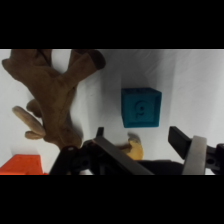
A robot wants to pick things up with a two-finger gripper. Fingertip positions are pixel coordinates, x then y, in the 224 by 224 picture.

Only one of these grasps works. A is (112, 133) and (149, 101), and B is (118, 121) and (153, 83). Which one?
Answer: B

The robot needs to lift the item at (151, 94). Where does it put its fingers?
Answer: [[120, 123], [158, 88]]

